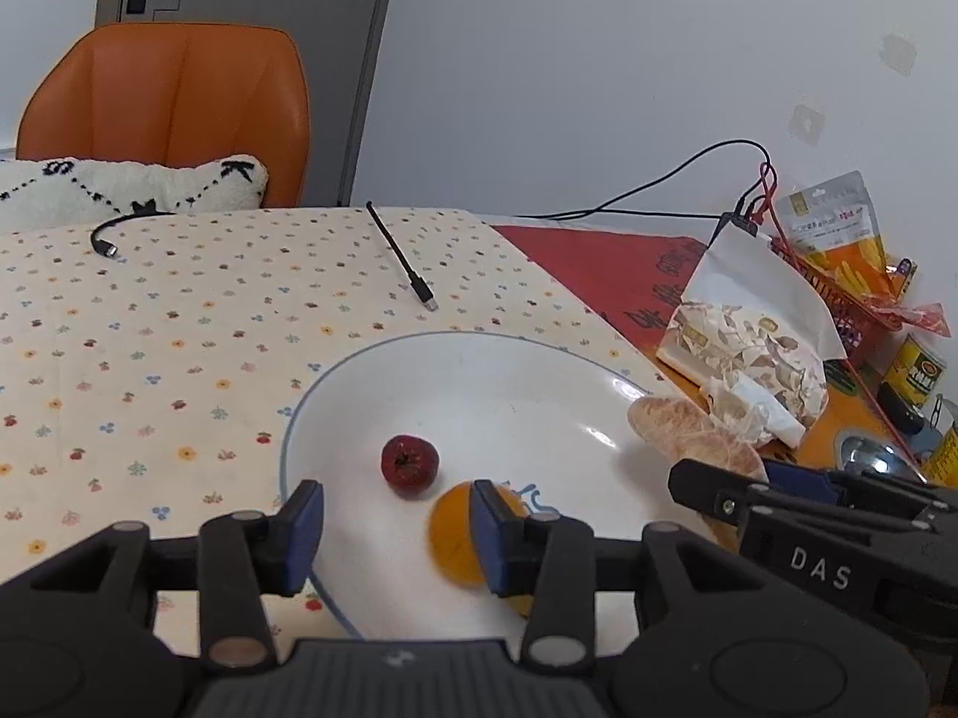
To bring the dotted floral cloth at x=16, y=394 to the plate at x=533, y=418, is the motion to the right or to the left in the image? right
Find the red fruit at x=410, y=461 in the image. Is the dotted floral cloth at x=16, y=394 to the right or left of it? left
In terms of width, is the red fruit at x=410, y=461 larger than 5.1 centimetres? nope
